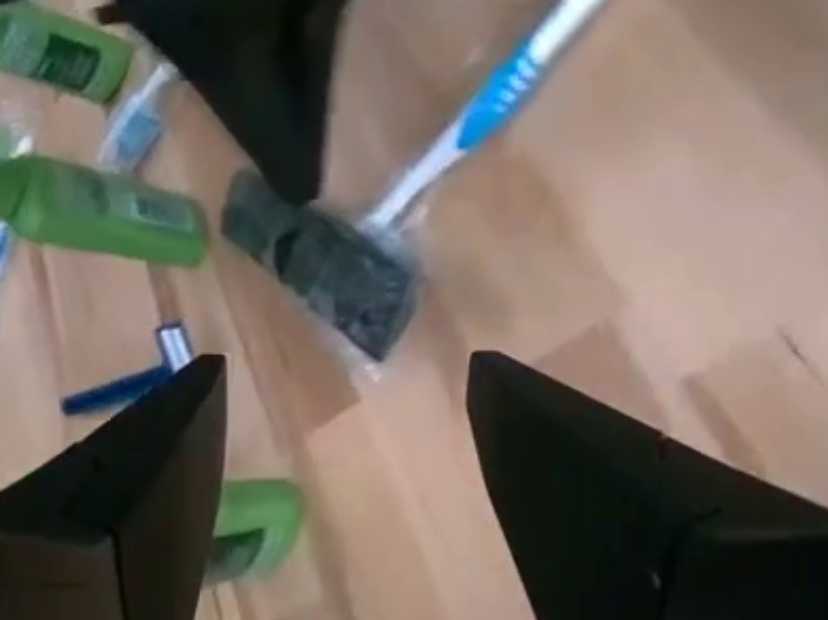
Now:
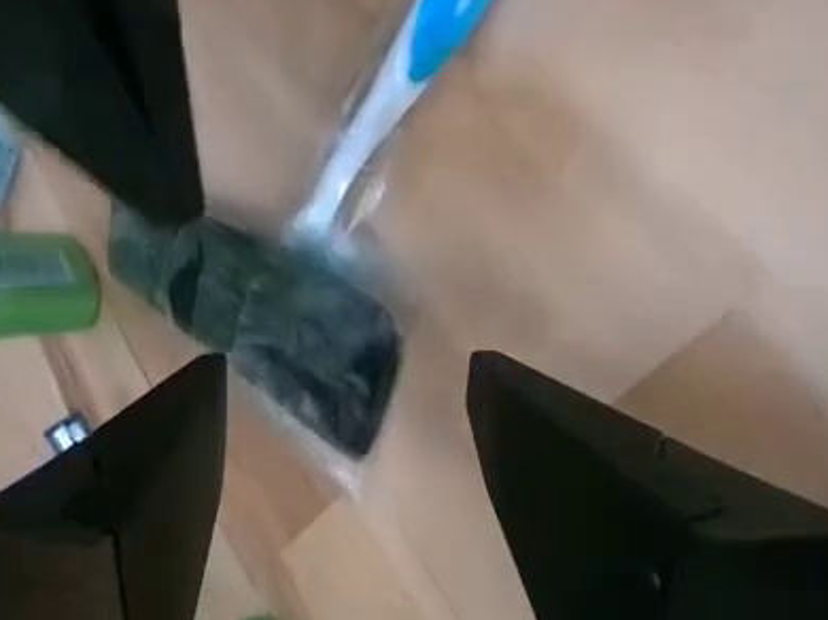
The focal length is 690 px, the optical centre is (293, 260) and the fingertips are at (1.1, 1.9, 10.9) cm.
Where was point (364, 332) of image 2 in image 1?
[396, 291]
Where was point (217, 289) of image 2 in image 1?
[306, 250]
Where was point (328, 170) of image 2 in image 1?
[394, 191]
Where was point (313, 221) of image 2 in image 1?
[377, 221]
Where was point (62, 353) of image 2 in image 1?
[166, 281]
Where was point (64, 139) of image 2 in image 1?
[238, 128]
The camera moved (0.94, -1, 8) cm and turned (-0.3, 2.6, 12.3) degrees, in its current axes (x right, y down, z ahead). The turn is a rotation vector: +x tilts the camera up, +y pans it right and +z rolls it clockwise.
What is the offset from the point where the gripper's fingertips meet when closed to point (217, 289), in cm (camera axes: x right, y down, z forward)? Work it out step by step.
Match in image 1: (306, 250)
Lens distortion: small
With the camera's turn undone = (306, 250) rotated by (0.3, -2.6, -12.3) degrees = (272, 247)
Parallax in x = 272 - 217 = 55 px
Pixels from centre = 272 - 293 = -21 px
Depth = (focal length · move right - pixels from centre · move ahead) / parallax = (690 · 0.94 - (-21) · 8) / 55 = (648.6 - (-168)) / 55 = 816.6 / 55 = 14.8 cm
Right of the camera = (x - centre x) · depth / focal length = (217 - 293) · 14.8 / 690 = -1.6 cm
Down from the camera = (y - centre y) · depth / focal length = (289 - 260) · 14.8 / 690 = 0.6 cm
Offset = (right, down, depth) - fingertips = (-1.6, 0.6, 14.8) - (1.1, 1.9, 10.9) = (-2.7, -1.3, 3.9) cm
Is that point where the fingertips would close? no
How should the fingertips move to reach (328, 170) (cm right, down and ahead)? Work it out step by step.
Match in image 1: (394, 191)
Lens distortion: small
With the camera's turn undone = (394, 191) rotated by (0.3, -2.6, -12.3) degrees = (345, 171)
Parallax in x = 345 - 328 = 17 px
Pixels from centre = 345 - 293 = 52 px
Depth = (focal length · move right - pixels from centre · move ahead) / parallax = (690 · 0.94 - 52 · 8) / 17 = (648.6 - 416) / 17 = 232.6 / 17 = 13.7 cm
Right of the camera = (x - centre x) · depth / focal length = (328 - 293) · 13.7 / 690 = 0.7 cm
Down from the camera = (y - centre y) · depth / focal length = (170 - 260) · 13.7 / 690 = -1.8 cm
Offset = (right, down, depth) - fingertips = (0.7, -1.8, 13.7) - (1.1, 1.9, 10.9) = (-0.4, -3.7, 2.8) cm
Is that point where the fingertips would close? no
